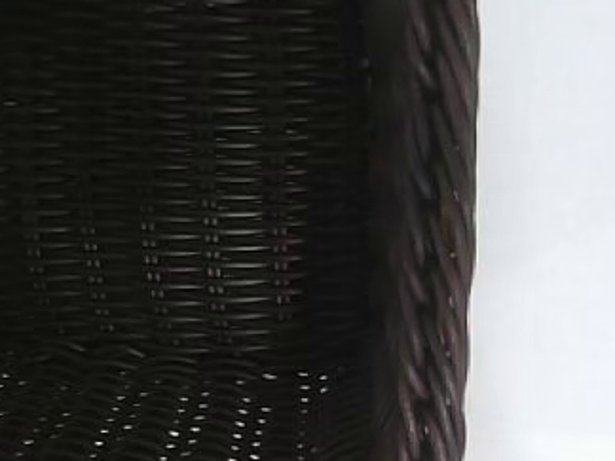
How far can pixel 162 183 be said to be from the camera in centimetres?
30.7

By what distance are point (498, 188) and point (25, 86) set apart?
0.152 m

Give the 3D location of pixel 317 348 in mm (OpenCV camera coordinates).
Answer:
(3, 37, 304)

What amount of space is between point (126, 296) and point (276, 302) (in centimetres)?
4.9

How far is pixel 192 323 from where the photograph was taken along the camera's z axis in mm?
310

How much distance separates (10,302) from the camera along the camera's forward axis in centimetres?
31.8

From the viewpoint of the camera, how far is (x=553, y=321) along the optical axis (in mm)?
295

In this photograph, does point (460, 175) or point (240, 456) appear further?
point (240, 456)

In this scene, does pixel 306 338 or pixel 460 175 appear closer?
pixel 460 175

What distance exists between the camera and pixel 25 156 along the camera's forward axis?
0.313 metres

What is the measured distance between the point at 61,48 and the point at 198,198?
0.064 metres

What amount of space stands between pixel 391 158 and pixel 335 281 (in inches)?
3.72

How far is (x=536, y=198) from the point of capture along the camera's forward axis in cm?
29.3

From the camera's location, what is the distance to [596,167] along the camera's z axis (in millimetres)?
289

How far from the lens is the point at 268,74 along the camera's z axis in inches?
11.76

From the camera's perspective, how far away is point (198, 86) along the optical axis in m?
0.302

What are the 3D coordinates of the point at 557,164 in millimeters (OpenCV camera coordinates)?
(75, -20, 291)

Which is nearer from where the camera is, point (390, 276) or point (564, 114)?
point (390, 276)

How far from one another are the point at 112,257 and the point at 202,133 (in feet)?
0.162

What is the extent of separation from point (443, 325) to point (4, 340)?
0.565ft

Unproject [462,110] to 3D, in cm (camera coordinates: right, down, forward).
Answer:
(3.2, -2.4, 19.8)
